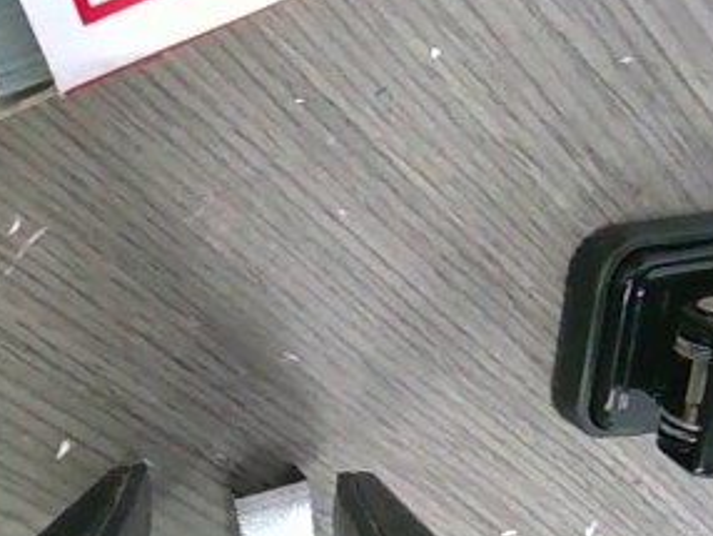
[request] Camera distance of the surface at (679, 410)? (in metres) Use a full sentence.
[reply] The camera sees the surface at (679, 410) at a depth of 0.151m.
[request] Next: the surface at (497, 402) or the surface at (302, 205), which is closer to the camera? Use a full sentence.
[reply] Between the surface at (497, 402) and the surface at (302, 205), the one that comes first in depth is the surface at (302, 205).
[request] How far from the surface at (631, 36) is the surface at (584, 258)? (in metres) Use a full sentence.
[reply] Measured point to point, the surface at (584, 258) and the surface at (631, 36) are 0.034m apart.
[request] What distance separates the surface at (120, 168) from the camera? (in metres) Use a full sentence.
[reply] From the viewpoint of this photo, the surface at (120, 168) is 0.130m away.
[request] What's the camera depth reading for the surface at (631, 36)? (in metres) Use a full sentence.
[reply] In camera coordinates, the surface at (631, 36) has a depth of 0.157m.
